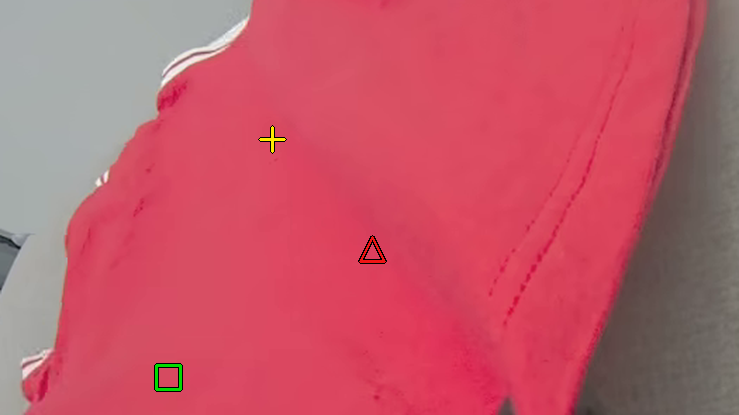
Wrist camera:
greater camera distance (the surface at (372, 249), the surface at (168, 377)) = surface at (168, 377)
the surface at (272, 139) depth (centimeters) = 32.3
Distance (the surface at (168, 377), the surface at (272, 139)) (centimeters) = 10.8
